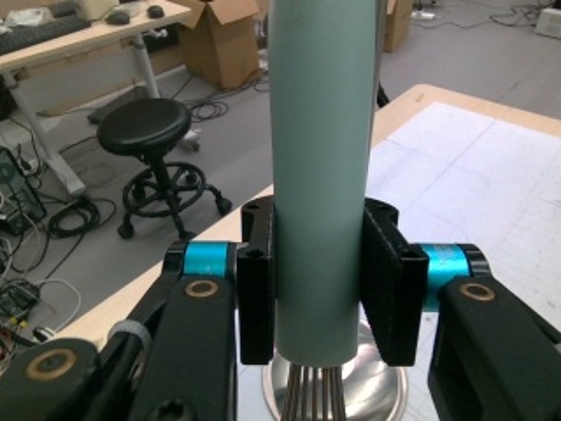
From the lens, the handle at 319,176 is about 0.09 m away.
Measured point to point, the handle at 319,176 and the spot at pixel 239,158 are 1.72 m apart.
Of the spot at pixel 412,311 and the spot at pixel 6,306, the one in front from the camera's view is the spot at pixel 412,311.
